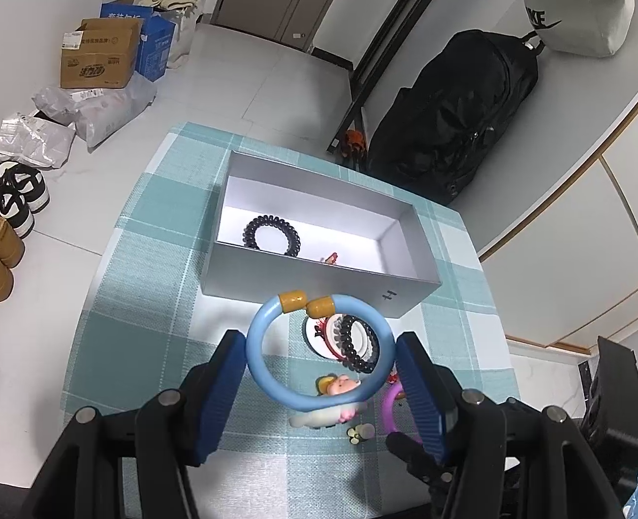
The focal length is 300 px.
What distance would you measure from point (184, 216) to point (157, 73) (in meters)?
1.25

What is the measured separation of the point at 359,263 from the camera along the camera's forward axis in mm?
298

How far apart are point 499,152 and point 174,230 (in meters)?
0.58

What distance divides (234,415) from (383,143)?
24.47 inches

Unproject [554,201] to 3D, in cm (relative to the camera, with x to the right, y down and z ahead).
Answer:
(40.1, -10.1, 39.6)

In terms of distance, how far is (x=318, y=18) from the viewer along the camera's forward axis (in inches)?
70.29

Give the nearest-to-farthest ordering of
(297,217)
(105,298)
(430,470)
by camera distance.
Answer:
(430,470) < (105,298) < (297,217)

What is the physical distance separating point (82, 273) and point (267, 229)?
1.851 feet

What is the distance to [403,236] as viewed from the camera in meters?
0.29

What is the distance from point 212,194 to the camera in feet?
0.89

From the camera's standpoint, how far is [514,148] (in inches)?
18.25

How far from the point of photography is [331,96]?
161.5 cm

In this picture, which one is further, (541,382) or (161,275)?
(541,382)

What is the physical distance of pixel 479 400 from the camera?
0.07 meters

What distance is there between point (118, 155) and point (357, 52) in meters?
2.05

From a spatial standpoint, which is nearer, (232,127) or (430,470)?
(430,470)

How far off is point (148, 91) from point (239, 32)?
4.838 feet

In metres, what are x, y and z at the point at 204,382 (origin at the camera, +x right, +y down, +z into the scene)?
(-0.034, 0.037, 0.081)

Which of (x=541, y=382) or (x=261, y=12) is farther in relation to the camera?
(x=261, y=12)

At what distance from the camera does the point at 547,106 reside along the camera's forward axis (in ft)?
1.26

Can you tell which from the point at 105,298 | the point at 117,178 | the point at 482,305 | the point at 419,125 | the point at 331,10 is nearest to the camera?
the point at 105,298

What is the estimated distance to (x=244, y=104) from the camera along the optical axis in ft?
3.89

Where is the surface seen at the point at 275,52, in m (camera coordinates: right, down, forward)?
(-0.302, -1.453, 1.764)
